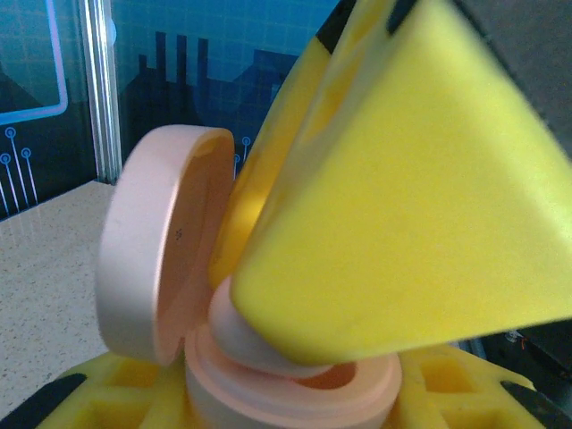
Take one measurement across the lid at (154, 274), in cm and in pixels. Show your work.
Actual size ≈ 3.5 cm
Edge pixels: (138, 358), (183, 125)
Size in pixels = sqrt((183 - 138)^2 + (358 - 125)^2) = 237 px
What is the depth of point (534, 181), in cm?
2.9
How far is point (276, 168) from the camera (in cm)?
7.1
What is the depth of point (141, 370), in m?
0.063
